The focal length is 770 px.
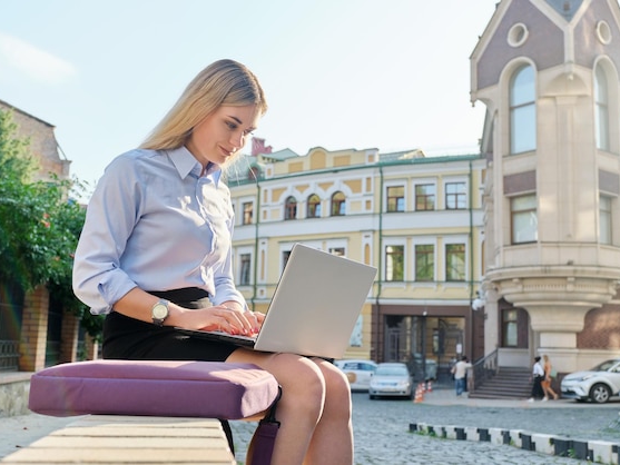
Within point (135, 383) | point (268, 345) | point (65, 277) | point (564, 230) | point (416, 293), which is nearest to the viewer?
point (135, 383)

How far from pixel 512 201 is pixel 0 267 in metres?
20.5

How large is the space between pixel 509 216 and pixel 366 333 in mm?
14205

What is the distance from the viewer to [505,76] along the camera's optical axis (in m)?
28.6

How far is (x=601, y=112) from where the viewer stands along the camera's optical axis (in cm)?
2762

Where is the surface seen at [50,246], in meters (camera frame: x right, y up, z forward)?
(-4.15, -0.22, 12.33)

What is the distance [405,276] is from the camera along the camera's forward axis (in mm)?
40206

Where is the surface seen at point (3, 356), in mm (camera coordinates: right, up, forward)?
(-4768, -1933, 11998)

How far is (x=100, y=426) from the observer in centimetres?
185

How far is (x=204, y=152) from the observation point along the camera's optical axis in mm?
3020

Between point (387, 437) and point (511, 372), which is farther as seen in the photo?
point (511, 372)

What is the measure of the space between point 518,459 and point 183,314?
22.6 ft

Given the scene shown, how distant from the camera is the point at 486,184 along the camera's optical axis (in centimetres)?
3397

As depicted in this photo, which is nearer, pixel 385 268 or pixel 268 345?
pixel 268 345

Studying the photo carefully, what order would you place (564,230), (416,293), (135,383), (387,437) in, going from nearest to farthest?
(135,383) → (387,437) → (564,230) → (416,293)

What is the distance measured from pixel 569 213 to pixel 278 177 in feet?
70.9

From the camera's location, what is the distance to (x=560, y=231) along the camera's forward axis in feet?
84.9

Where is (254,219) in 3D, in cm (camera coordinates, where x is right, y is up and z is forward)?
(-331, 76, 4589)

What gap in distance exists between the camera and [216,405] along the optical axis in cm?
201

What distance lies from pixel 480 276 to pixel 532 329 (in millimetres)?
10828

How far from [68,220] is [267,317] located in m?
13.5

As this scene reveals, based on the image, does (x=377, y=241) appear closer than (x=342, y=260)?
No

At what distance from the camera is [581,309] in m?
26.2
